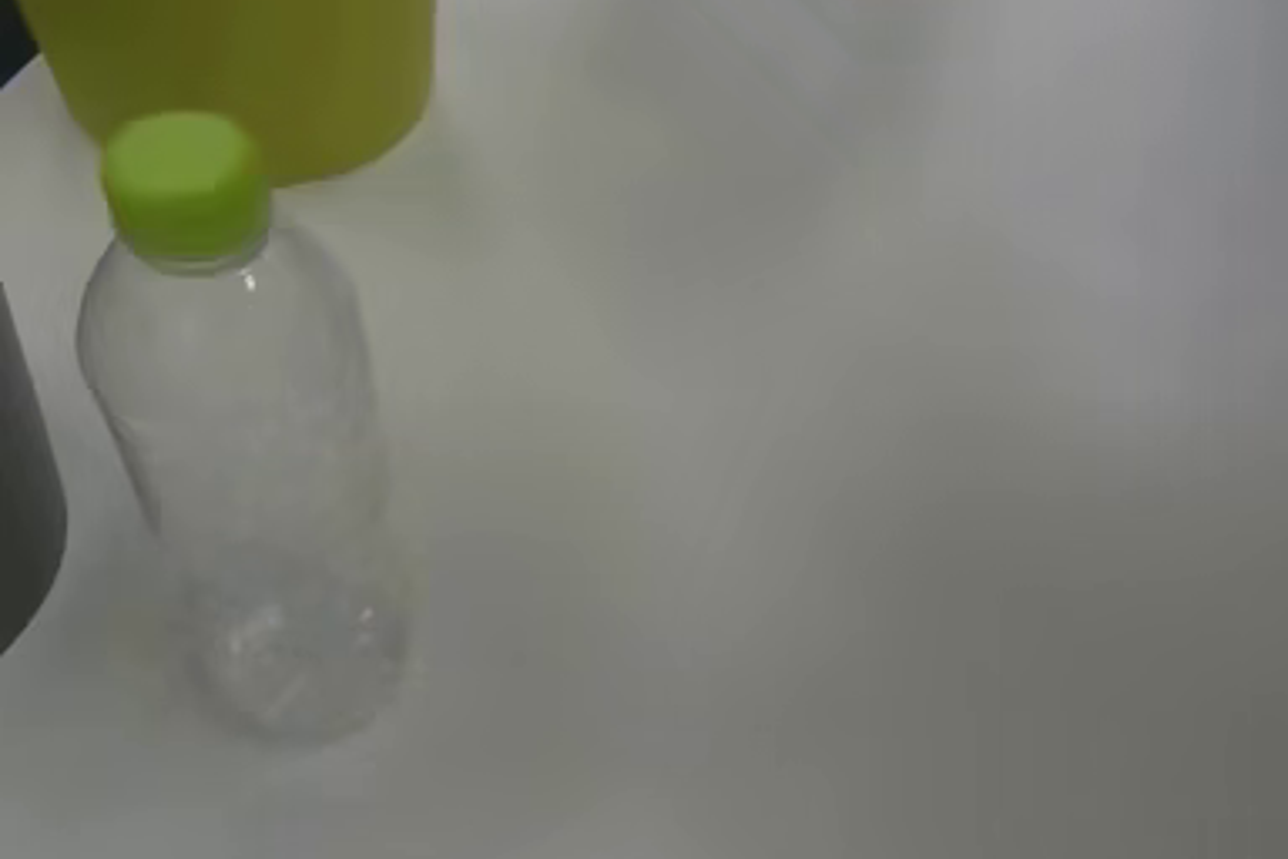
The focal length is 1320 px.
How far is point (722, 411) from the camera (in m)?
0.527
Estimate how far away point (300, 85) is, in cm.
52.1
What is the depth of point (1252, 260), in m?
0.635
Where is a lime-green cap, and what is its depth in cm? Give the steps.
Pixel: (166, 182)
Edge pixels: (184, 112), (184, 260)
Apparent size = 260 − 112 = 148 px
Physical size ≈ 3.1 cm
Depth = focal length × physical size ÷ apparent size = 1320 × 3.1 ÷ 148 = 27.6 cm
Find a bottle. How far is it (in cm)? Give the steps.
Pixel: (236, 384)
Edge pixels: (128, 470), (369, 378)
Apparent size = √((369 − 128)² + (470 − 378)²) = 258 px
Physical size ≈ 6.0 cm
Depth = focal length × physical size ÷ apparent size = 1320 × 6.0 ÷ 258 = 30.7 cm
